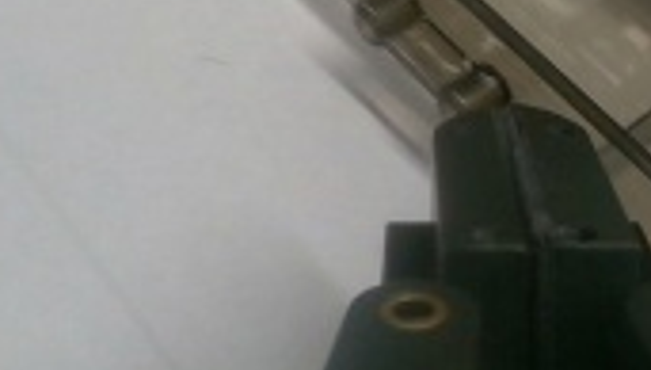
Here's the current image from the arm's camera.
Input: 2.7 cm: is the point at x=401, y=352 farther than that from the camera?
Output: yes
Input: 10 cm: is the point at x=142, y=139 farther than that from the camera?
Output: yes
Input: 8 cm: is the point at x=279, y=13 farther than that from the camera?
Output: yes
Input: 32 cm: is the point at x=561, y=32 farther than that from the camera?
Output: no
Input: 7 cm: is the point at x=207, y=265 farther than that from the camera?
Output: yes
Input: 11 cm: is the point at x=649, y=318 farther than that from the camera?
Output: no
